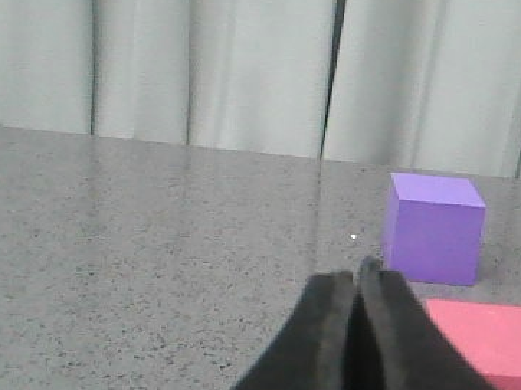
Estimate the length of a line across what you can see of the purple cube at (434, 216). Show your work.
True span ~ 7.7 cm
Edge pixels: (427, 281), (439, 177)
Apparent span = sqrt((439 - 427)**2 + (281 - 177)**2) = 105 px
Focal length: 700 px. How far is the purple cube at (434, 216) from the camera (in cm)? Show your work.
Depth = focal length * true span / apparent span = 700 * 7.7 / 105 = 51.3 cm
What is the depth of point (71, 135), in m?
0.730
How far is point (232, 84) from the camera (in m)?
0.731
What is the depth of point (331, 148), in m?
0.747
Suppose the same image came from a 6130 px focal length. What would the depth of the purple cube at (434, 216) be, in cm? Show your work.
Depth = focal length * true span / apparent span = 6130 * 7.7 / 105 = 449.5 cm
